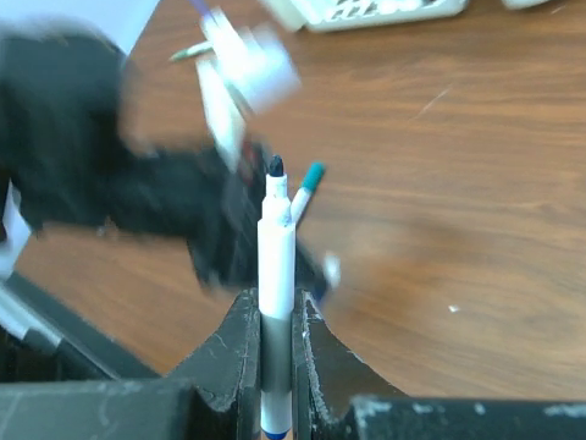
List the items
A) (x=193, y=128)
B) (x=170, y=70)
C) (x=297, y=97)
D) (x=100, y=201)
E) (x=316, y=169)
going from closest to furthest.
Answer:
(x=100, y=201)
(x=316, y=169)
(x=297, y=97)
(x=193, y=128)
(x=170, y=70)

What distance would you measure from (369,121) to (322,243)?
0.130 m

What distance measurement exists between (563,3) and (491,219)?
0.660ft

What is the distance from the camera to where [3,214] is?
263 millimetres

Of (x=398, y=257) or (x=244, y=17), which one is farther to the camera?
(x=244, y=17)

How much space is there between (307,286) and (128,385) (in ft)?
1.030

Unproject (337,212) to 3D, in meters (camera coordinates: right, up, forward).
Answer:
(0.041, 0.007, 0.447)

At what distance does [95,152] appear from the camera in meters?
0.251

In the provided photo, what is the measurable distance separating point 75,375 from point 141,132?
1.126 ft

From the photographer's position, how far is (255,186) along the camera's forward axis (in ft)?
0.995

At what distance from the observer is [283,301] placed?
0.119 metres

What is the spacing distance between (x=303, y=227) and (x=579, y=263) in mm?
230

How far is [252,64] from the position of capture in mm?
278

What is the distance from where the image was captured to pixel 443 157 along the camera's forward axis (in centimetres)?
41.1

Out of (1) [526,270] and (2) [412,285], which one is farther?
(2) [412,285]

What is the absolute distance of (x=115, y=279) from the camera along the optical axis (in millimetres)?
586

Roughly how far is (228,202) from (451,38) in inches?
11.69

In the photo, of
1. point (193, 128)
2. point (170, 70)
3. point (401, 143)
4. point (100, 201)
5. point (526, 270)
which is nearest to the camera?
point (100, 201)

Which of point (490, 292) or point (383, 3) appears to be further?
point (383, 3)

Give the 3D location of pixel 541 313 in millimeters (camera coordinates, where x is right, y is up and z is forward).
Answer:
(167, -63, 322)

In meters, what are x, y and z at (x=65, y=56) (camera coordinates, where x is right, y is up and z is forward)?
(-0.107, 0.077, 0.226)

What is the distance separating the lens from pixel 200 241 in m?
0.296

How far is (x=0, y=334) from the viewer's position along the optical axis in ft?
1.607
